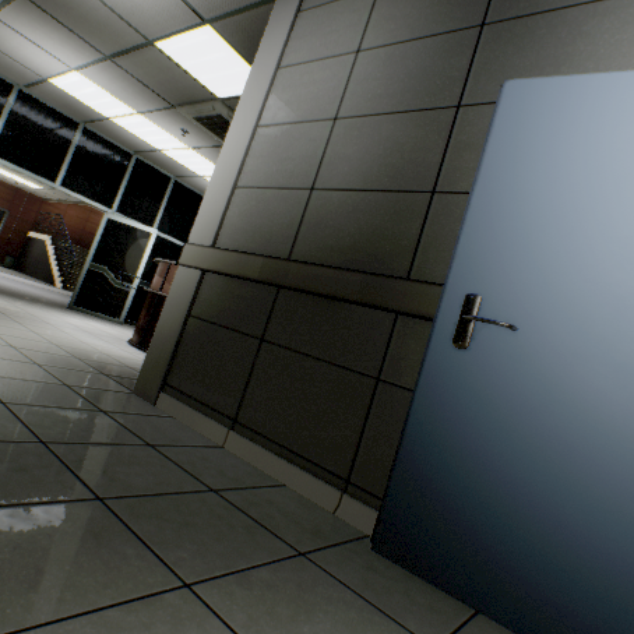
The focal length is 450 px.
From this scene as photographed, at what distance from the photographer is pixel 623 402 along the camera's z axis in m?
1.44

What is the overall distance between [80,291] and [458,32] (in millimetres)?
8152

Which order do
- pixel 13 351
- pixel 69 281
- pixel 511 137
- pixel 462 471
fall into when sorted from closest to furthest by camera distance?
1. pixel 462 471
2. pixel 511 137
3. pixel 13 351
4. pixel 69 281

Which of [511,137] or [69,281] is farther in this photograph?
[69,281]

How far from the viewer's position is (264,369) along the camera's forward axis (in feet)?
8.51

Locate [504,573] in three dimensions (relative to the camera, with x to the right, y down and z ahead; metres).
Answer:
(0.62, 0.84, 1.52)

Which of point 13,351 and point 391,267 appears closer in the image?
point 391,267

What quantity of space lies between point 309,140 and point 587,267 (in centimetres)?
191

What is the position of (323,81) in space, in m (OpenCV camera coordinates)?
(0.04, -1.59, 2.92)

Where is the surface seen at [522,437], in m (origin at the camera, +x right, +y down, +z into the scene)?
(0.71, 0.41, 1.57)

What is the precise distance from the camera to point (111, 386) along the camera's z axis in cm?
321

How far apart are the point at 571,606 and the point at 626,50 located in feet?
7.01

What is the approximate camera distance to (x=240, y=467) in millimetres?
2345

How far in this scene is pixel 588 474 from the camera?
145 cm

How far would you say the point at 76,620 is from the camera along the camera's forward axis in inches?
38.3

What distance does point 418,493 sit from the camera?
1.71m

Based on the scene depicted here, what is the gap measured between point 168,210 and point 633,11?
29.6 ft

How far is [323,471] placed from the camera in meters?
2.21

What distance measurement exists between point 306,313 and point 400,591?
4.54 feet

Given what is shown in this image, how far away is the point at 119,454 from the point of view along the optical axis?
197cm

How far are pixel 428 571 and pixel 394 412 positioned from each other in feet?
2.09

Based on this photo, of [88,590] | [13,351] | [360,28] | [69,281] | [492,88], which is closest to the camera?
[88,590]

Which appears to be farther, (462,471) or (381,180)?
(381,180)
